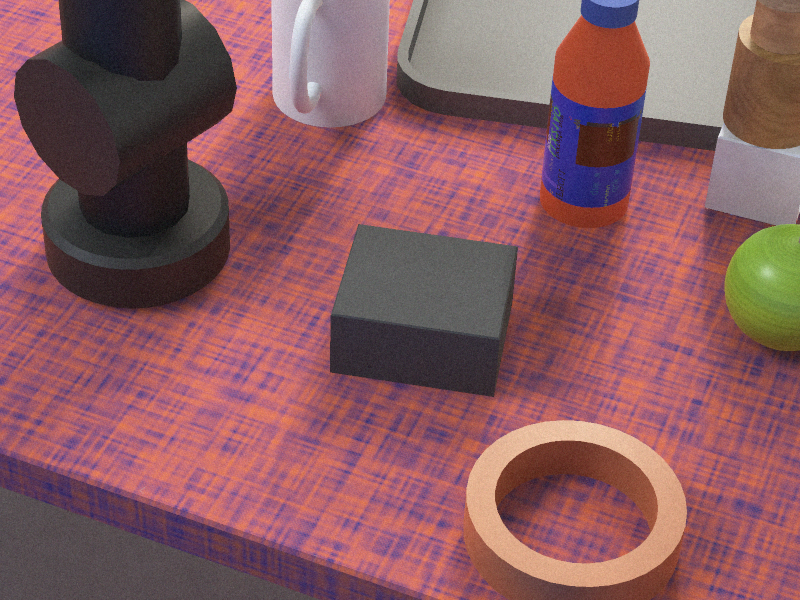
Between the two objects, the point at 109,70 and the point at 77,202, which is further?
the point at 77,202

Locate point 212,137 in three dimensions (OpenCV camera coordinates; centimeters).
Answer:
(-11.1, -9.6, 108.9)

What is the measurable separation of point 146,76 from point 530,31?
1.155 feet

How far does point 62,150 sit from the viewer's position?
0.927 meters

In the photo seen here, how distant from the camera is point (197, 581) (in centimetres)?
169.8

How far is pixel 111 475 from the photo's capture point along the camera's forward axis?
34.97 inches

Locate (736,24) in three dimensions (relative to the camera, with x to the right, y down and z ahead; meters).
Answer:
(0.218, -0.179, 1.192)

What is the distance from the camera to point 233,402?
92.8 cm

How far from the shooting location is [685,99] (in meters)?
1.129

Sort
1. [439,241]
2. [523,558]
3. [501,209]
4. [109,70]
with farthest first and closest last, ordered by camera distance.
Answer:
[501,209] > [439,241] > [109,70] > [523,558]

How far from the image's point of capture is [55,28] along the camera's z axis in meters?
1.167

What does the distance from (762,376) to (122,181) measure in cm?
34.4

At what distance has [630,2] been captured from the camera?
3.138ft

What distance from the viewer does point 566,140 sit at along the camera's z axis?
1.005m

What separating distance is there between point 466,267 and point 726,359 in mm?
146

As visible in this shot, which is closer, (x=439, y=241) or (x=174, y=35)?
(x=174, y=35)

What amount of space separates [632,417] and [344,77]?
28.3 cm
